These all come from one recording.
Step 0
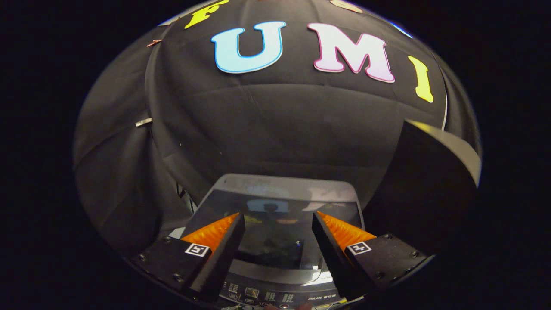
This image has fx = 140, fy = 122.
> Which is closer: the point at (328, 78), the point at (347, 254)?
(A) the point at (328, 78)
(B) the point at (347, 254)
B
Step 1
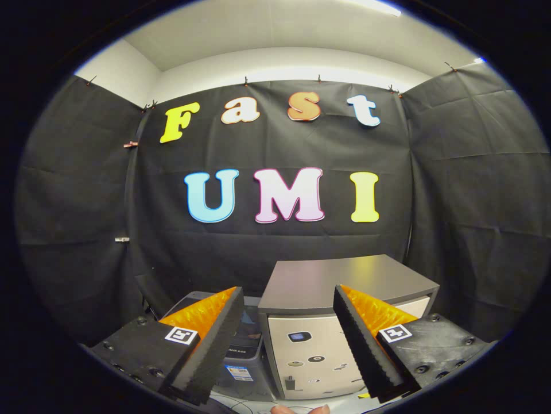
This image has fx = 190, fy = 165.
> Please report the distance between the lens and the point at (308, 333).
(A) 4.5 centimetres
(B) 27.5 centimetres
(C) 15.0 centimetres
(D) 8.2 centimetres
B
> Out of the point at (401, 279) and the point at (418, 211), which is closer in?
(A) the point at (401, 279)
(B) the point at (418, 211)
A
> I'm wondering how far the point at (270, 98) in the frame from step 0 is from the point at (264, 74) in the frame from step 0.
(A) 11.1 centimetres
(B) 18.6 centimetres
A
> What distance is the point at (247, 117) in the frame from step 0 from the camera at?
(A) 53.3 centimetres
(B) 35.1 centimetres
A
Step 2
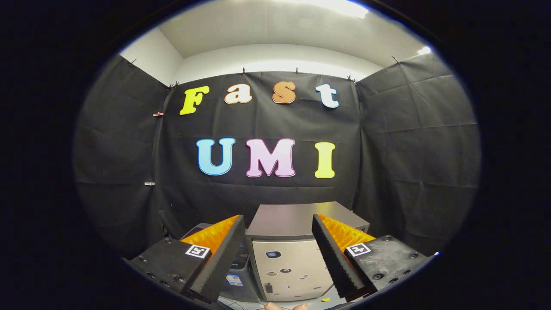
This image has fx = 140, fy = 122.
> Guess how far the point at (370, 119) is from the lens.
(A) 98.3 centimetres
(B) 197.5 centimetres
A
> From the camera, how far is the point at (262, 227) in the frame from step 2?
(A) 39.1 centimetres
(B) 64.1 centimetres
A
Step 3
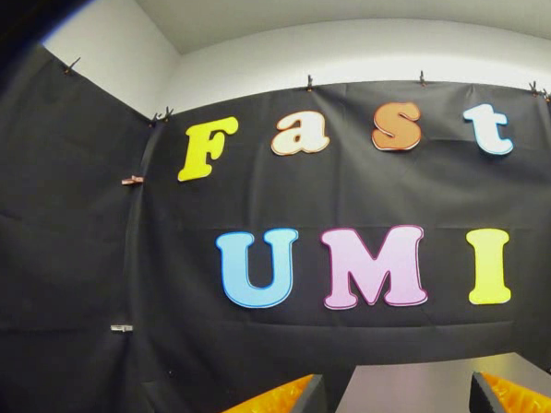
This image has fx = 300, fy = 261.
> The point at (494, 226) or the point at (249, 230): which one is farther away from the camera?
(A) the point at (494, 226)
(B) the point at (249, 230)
B
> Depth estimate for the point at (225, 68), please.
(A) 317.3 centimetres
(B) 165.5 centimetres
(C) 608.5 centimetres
B
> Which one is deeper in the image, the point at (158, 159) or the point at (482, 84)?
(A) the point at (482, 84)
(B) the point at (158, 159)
B
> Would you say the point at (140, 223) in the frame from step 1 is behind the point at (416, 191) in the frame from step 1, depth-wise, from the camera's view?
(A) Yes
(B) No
A
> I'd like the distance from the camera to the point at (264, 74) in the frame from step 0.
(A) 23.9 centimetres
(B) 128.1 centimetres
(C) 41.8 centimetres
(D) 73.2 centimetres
C
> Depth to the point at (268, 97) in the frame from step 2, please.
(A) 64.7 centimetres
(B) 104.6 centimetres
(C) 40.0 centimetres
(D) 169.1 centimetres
B
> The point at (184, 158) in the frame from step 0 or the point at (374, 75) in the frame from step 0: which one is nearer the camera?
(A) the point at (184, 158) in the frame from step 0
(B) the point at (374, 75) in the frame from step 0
B
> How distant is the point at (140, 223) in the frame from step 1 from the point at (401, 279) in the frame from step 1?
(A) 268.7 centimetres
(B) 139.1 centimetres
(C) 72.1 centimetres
B
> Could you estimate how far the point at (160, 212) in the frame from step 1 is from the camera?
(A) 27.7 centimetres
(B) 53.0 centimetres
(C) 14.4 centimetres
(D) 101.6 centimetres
D
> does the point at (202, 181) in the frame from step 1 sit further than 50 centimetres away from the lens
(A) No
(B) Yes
B
